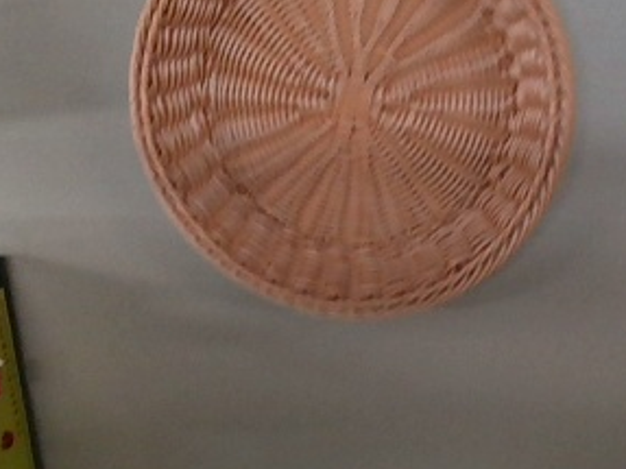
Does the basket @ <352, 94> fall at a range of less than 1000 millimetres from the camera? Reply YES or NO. YES.
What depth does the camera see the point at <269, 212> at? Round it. I'd say 63 centimetres.
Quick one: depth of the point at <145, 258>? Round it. Somewhere near 68 centimetres.
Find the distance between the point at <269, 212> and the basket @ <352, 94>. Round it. About 11 centimetres, straight-line.
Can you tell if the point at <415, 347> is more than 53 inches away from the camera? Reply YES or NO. NO.
